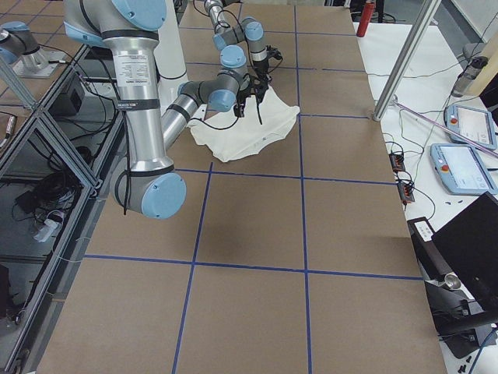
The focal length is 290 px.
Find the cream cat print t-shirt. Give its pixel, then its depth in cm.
(226, 137), 134.7 cm
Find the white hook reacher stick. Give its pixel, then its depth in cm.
(395, 100), 166.7 cm
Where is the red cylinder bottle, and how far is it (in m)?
(362, 26), 2.056 m
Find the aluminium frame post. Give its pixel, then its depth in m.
(427, 12), 1.021 m
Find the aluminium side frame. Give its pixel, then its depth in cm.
(54, 147), 173.5 cm
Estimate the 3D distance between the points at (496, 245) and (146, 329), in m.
1.041
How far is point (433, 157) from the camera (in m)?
1.411
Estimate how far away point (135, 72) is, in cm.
60.9
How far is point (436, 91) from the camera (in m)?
1.733
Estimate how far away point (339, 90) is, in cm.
157.2
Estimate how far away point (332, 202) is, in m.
1.166
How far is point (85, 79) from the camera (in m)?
1.877
